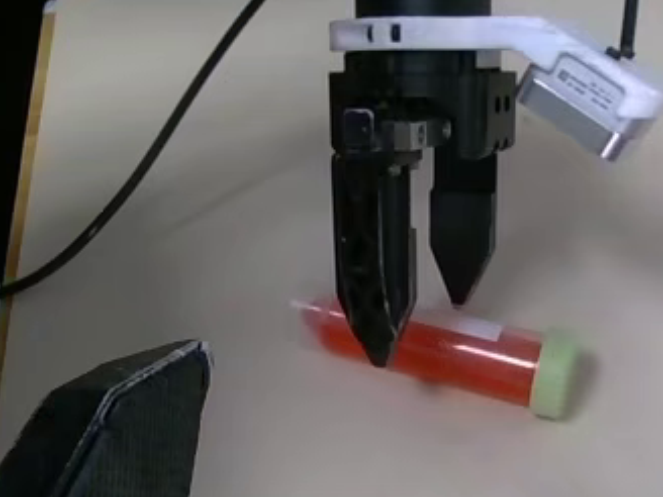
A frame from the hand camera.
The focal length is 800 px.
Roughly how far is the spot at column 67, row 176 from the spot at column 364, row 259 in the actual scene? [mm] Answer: 247
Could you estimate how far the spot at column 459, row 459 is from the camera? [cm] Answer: 28.4
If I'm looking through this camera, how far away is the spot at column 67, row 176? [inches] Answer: 17.9
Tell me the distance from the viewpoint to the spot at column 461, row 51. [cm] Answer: 26.0
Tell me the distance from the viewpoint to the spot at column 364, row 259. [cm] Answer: 26.5
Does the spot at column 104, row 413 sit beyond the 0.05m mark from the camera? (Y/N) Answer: Y
